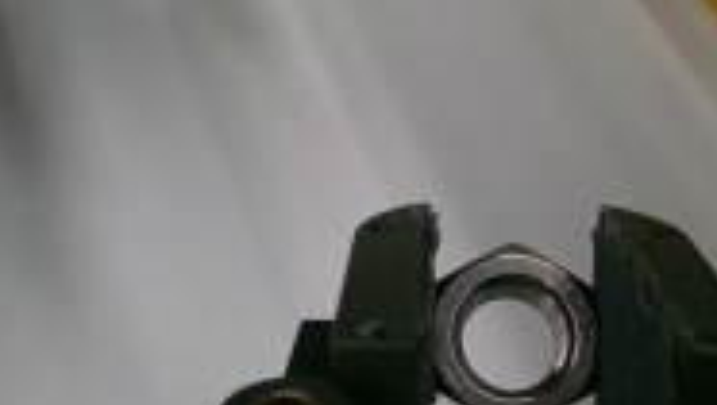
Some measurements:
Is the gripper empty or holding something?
Holding something
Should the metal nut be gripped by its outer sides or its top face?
Sides
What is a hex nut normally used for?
It threads onto a bolt to fasten parts together.
Work out how far the steel hex nut at (510, 337) is from the camera's viewpoint. Use inches. Answer in JSON.
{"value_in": 9.2}
Determine whether the spot at pixel (452, 221) is positioned farther from the camera than the spot at pixel (275, 1). Answer in JSON.
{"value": false}
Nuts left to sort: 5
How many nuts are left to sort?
There are 5 nuts left to sort.
